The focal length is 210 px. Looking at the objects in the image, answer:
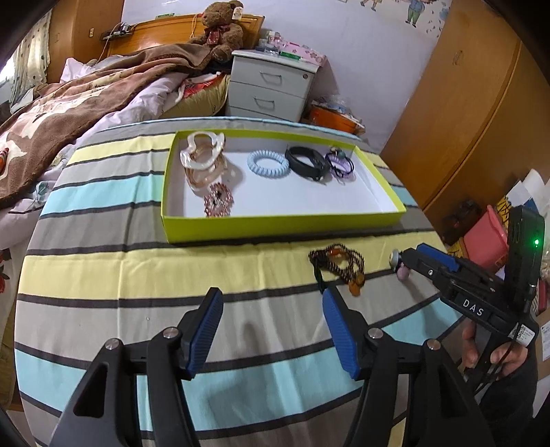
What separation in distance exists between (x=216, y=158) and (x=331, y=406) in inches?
9.57

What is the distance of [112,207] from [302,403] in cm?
25.0

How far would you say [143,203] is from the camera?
18.7cm

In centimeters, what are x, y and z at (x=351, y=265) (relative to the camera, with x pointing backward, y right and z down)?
(-20.0, 7.9, 2.9)

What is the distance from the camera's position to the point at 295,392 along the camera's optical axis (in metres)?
0.12

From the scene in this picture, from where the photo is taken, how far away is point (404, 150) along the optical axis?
946 millimetres

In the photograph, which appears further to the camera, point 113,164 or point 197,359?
point 113,164

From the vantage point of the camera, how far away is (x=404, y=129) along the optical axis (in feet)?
3.20

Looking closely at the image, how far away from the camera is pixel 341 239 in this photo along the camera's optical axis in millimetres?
221

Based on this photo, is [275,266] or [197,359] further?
[275,266]

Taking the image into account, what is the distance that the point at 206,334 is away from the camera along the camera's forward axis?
0.09 meters

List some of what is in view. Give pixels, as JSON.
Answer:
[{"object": "brown blanket", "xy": [79, 92]}, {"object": "headboard", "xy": [154, 33]}]

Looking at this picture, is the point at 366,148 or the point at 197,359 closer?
the point at 197,359

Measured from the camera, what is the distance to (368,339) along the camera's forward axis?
72 millimetres

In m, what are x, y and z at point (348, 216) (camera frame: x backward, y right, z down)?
(-0.200, 0.076, -0.020)

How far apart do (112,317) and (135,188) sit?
0.14m

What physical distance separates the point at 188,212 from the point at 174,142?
9.5cm

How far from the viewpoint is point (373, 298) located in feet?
0.61
